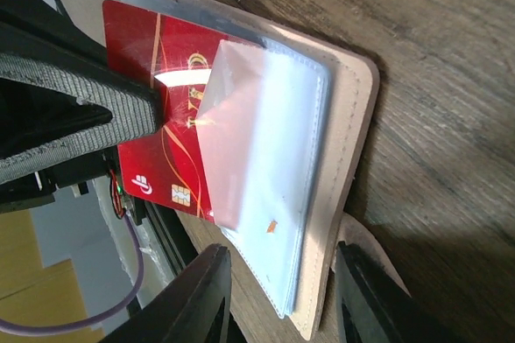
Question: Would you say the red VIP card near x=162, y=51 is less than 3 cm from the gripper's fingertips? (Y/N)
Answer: N

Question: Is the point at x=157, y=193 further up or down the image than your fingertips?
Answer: up

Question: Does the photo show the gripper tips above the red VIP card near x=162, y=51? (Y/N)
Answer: N

